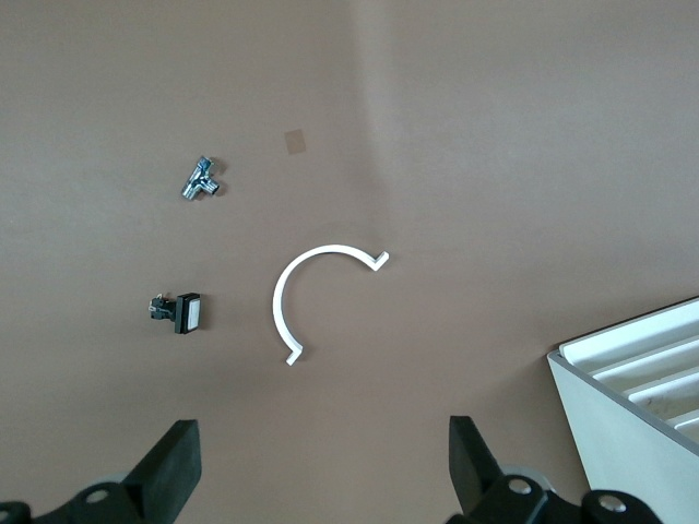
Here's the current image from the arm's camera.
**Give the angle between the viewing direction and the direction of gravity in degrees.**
5

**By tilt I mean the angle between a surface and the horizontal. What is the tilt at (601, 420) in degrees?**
90

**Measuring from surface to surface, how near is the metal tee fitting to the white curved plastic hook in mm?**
139

